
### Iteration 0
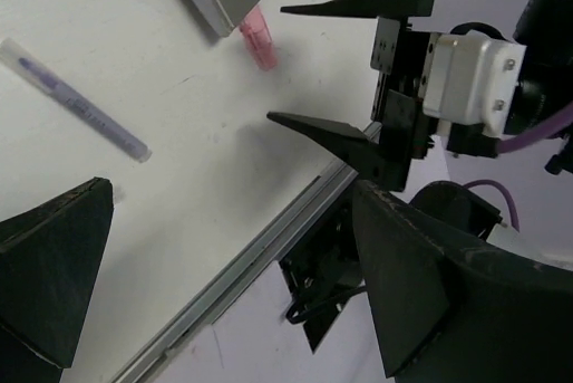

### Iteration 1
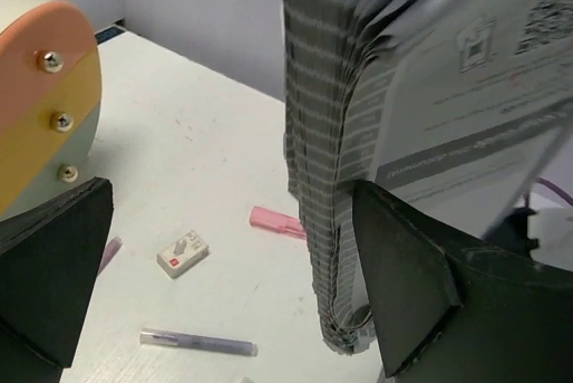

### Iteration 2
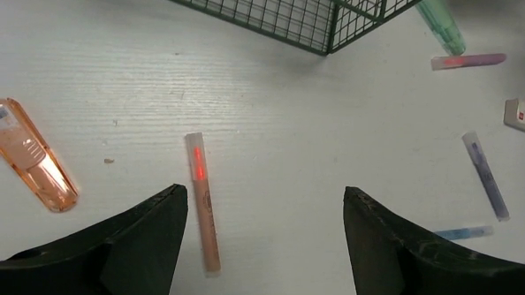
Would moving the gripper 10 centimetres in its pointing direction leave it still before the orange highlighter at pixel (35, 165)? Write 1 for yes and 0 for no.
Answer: 0
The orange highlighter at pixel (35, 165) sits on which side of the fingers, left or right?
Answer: left
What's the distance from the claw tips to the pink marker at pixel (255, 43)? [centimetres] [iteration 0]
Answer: ~27.0 centimetres
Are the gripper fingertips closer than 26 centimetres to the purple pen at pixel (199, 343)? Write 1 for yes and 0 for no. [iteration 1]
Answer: 0
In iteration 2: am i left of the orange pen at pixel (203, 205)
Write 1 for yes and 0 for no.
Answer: 0
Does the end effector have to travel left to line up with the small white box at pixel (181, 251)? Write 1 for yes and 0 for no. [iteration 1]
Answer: 1
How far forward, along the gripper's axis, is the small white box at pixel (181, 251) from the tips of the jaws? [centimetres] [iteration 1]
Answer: ~14.0 centimetres
